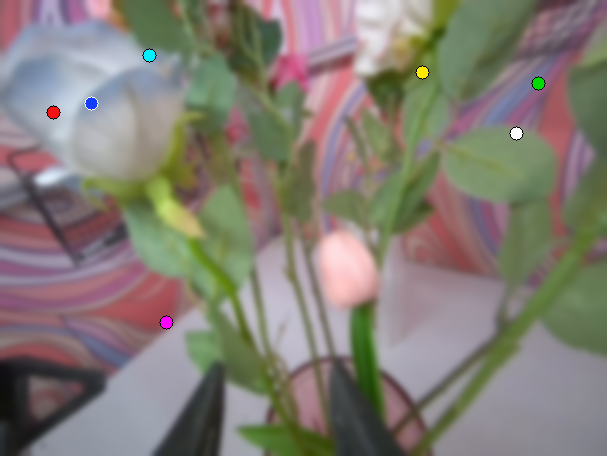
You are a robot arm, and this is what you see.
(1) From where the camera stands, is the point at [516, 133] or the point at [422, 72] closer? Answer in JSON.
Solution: {"value": "point at [516, 133]"}
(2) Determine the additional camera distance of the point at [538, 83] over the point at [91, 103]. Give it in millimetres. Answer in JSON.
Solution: {"value_mm": 369}
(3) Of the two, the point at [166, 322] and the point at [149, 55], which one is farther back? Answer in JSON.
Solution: {"value": "point at [166, 322]"}
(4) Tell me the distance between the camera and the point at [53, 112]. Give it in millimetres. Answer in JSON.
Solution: {"value_mm": 73}
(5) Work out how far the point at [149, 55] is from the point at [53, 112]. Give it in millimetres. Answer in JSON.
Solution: {"value_mm": 38}
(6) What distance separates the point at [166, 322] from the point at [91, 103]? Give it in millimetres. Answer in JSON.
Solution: {"value_mm": 690}
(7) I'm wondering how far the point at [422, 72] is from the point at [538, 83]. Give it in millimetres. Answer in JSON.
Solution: {"value_mm": 416}
